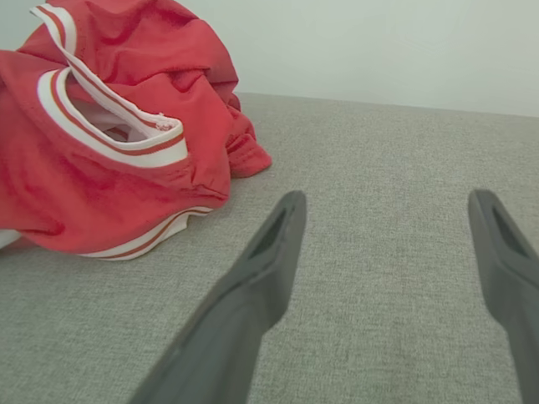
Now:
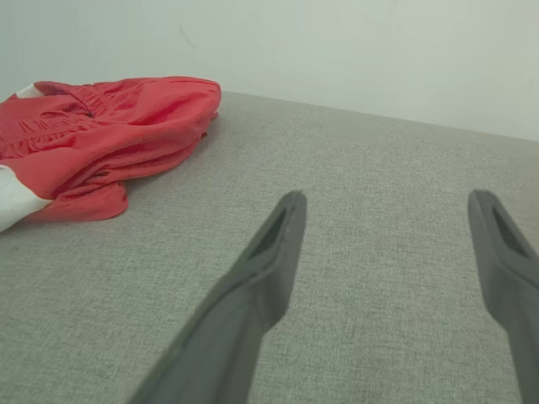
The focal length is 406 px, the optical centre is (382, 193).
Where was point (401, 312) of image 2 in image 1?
[401, 327]
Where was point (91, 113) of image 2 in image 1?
hidden
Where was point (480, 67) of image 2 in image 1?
[488, 43]
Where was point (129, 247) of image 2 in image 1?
[107, 270]
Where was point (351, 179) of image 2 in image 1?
[347, 178]
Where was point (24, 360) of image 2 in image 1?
out of view
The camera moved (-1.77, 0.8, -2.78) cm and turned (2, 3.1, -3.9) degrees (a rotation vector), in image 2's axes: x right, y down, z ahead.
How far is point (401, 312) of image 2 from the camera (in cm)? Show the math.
In image 1: (401, 327)
Lens distortion: small
Without the rotation = (401, 327) rotated by (-2, -3.1, 3.9) degrees = (369, 343)
Parallax in x = 369 - 401 = -32 px
Pixels from centre = 369 - 382 = -13 px
Depth = (focal length × move right - pixels from centre × move ahead) / parallax = (406 × (-1.77) - (-13) × (-2.78)) / (-32) = (-718.62 - 36.14) / (-32) = -754.76 / (-32) = 23.6 cm
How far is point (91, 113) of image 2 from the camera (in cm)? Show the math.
In image 1: hidden, so can't triangulate
Depth ≈ 34.2 cm
